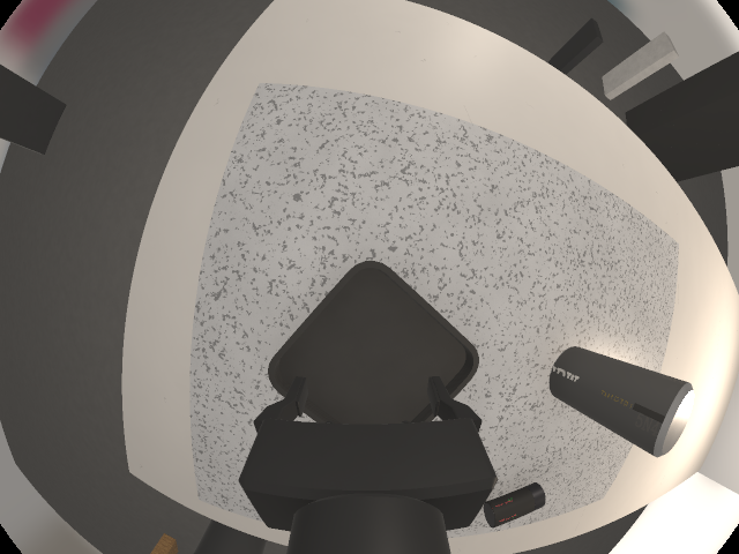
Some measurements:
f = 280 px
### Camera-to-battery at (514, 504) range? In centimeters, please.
18.2 cm

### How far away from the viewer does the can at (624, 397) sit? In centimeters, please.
11.7 cm

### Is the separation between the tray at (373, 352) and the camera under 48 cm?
yep

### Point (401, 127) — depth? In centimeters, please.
19.5 cm

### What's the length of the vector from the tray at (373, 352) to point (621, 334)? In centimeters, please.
28.2 cm

